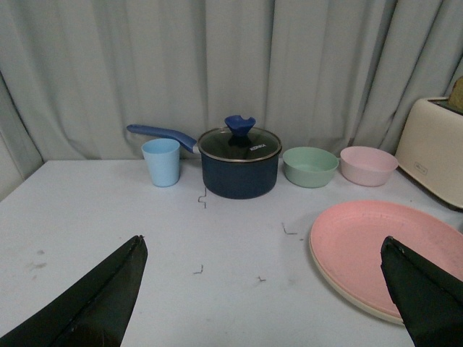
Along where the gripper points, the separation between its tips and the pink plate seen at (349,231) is 11.6 in.
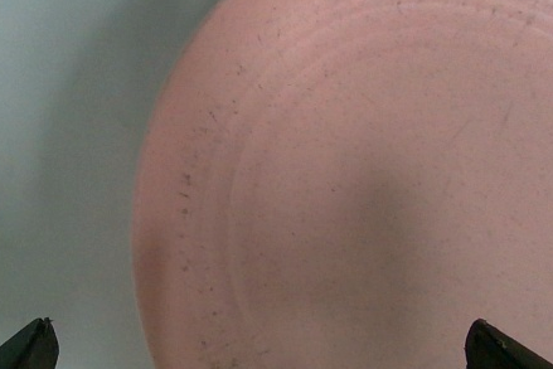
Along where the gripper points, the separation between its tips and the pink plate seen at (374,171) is 3.5 in.
